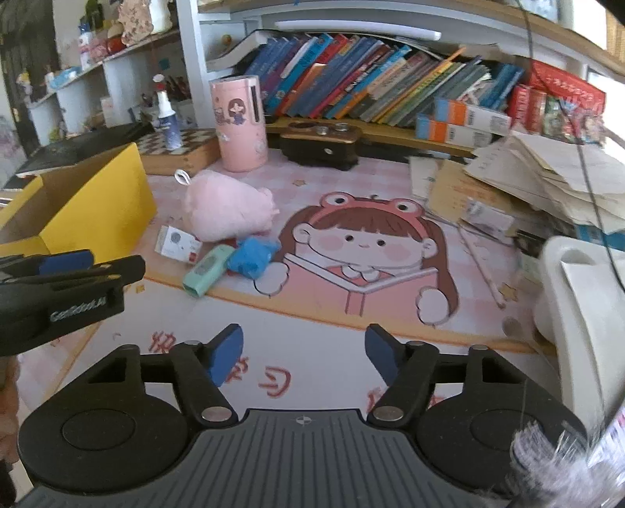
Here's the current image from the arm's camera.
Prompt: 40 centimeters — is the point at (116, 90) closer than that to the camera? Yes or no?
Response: no

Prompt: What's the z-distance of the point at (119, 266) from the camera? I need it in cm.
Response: around 14.3 centimeters

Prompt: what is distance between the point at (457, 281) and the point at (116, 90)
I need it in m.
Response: around 1.004 meters

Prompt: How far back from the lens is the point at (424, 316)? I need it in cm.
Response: around 24.4 centimeters

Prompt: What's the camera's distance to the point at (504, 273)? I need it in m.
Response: around 0.270 meters

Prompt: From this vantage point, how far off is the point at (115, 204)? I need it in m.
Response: around 0.302 meters

